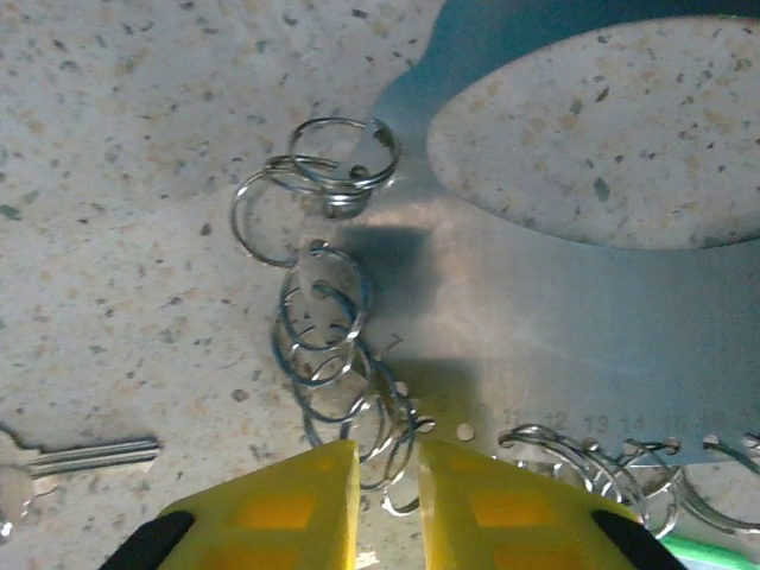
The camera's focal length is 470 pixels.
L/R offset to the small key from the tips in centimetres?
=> 8.7 cm left
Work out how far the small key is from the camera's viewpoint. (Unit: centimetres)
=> 11.2 cm
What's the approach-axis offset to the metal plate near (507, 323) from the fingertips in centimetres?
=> 2.8 cm
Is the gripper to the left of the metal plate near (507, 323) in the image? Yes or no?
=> yes
